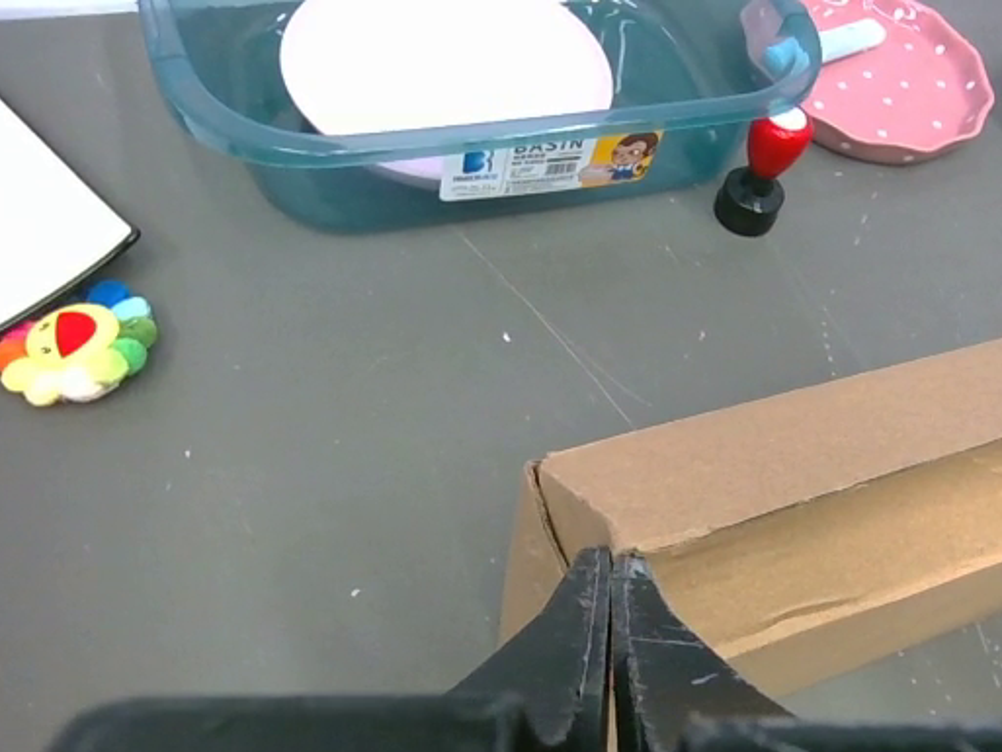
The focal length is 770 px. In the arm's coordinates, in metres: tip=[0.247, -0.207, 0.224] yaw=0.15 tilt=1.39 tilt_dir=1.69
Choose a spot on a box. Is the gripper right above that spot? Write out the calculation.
Box: at (829, 526)
Going straight down, the gripper lands at: (524, 749)
Offset right in the picture ≈ 0.053 m
Offset up in the picture ≈ 0.019 m
Picture right, in the arm's axes = (cos(yaw), sin(yaw)) = (cos(0.15), sin(0.15)) = (0.989, 0.149)
Picture up, in the arm's axes = (-sin(yaw), cos(yaw)) = (-0.149, 0.989)
Move = offset right × picture right + offset up × picture up = 0.053 × (0.989, 0.149) + 0.019 × (-0.149, 0.989) = (0.050, 0.027) m
Target = tip + move = (0.247, -0.207) + (0.050, 0.027) = (0.297, -0.180) m
Distance to move = √(0.050² + 0.027²) = 0.057 m
Lined up (within 0.02 m)? 0.057 ≥ 0.02, so no
